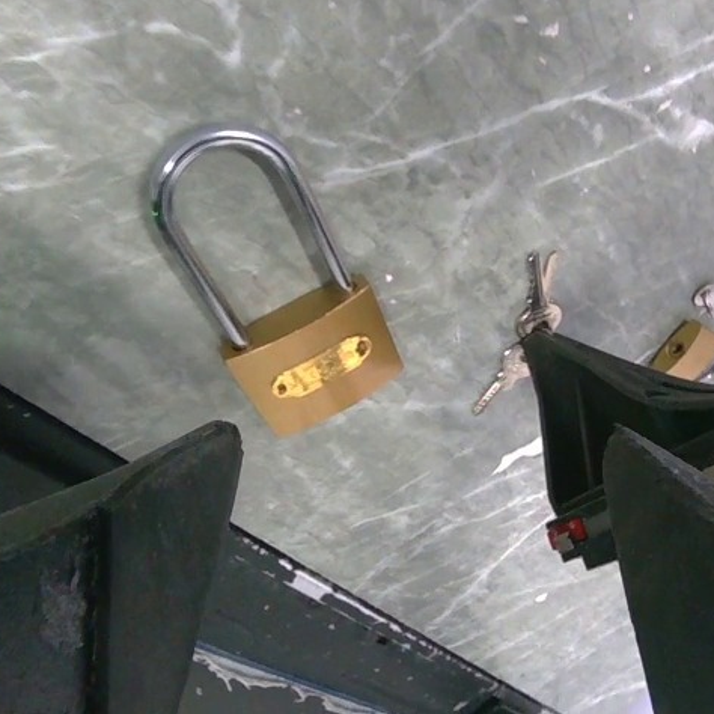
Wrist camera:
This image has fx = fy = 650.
Input: Dragging both straight at the camera, does the silver key @ column 511, row 374 reach it before the steel shackle?
Output: No
Input: Which is horizontally closer to the image's left edge, the steel shackle or the silver key @ column 511, row 374?
Output: The steel shackle
Input: If this photo were flipped top to bottom, would the silver key @ column 511, row 374 appear to the left or right of the steel shackle?
Output: Right
Input: In the OpenGL convention, where the camera looks down the negative z axis, which object has the more negative z value, the steel shackle or the silver key @ column 511, row 374?
Output: The silver key
